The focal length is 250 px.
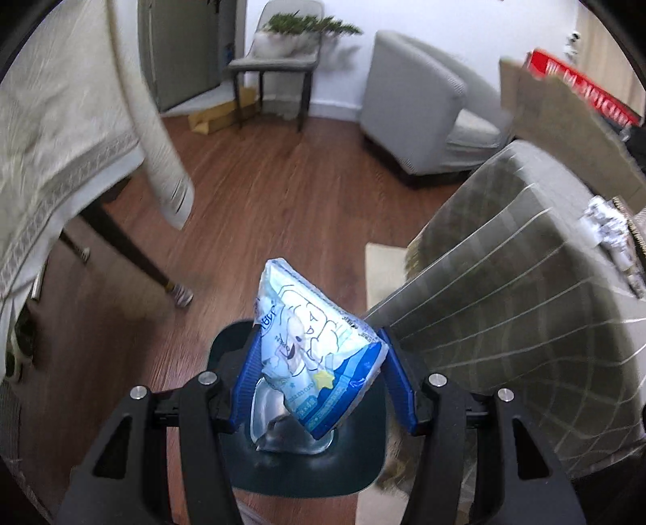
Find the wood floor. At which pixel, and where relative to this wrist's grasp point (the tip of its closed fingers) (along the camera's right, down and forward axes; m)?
[263,201], offset (-0.209, -0.271, 0.724)

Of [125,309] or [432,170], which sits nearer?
[125,309]

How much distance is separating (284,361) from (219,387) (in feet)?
0.116

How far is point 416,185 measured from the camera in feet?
3.397

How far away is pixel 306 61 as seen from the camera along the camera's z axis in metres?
0.827

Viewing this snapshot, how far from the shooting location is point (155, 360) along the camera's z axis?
1.618 ft

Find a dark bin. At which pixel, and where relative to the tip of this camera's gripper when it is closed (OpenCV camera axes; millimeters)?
(298,460), offset (-45, 361, 265)

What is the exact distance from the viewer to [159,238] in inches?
28.01

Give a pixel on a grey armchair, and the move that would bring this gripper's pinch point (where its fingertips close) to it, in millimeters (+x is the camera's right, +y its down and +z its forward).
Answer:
(420, 120), offset (369, -582, 626)

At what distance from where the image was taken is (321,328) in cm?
9.8

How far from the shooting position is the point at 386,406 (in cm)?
26.6

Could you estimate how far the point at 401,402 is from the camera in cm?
7.4

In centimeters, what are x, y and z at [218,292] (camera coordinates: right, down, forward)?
(-27.8, 6.7, 63.1)

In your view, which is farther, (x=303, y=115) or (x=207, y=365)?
(x=303, y=115)

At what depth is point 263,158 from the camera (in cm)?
102.6

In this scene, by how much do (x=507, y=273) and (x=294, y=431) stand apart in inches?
19.39

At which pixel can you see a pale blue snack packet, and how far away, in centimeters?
(318,355), 9.4 centimeters

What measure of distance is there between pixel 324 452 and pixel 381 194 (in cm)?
90.1

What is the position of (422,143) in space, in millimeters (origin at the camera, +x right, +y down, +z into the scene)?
(382, -468, 793)

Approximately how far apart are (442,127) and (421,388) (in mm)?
923

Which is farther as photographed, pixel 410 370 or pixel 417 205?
pixel 417 205
